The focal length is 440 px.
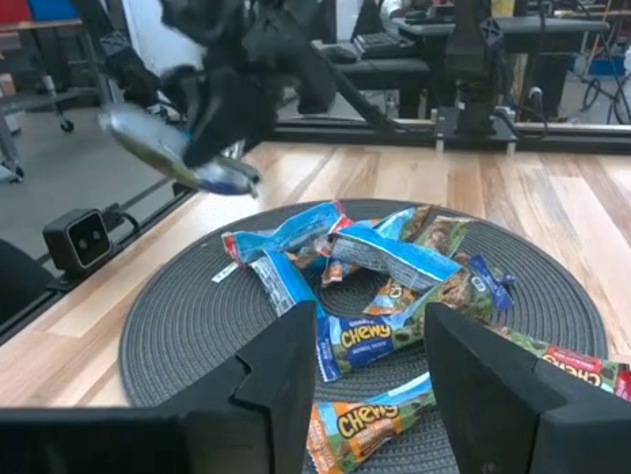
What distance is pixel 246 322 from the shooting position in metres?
0.343

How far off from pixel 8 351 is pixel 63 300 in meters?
0.065

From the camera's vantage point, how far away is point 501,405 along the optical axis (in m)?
0.067

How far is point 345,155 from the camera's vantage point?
0.726 metres

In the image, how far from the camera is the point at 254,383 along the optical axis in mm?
65

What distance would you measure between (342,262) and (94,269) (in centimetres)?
25.1

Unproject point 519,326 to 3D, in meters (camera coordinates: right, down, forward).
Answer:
(0.149, 0.065, 0.315)

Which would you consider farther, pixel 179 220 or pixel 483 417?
pixel 179 220

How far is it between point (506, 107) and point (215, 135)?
532mm

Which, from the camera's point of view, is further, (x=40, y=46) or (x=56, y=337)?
(x=40, y=46)

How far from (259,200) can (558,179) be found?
39.3 centimetres

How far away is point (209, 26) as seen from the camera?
1.111 feet

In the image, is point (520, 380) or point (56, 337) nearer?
point (520, 380)

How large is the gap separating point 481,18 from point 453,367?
2.083 ft

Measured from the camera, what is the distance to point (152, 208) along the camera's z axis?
22.51 inches

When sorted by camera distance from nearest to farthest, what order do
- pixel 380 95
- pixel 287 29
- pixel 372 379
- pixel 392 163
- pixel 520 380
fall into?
1. pixel 520 380
2. pixel 372 379
3. pixel 287 29
4. pixel 392 163
5. pixel 380 95

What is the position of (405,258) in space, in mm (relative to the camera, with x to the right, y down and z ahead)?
(68, 16, 332)

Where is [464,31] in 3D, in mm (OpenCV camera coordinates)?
(211, -289, 613)

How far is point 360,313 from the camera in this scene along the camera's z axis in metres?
0.344

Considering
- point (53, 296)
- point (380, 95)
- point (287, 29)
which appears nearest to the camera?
point (287, 29)

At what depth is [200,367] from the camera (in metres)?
0.304

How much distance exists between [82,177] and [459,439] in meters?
3.756

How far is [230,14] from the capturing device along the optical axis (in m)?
0.334
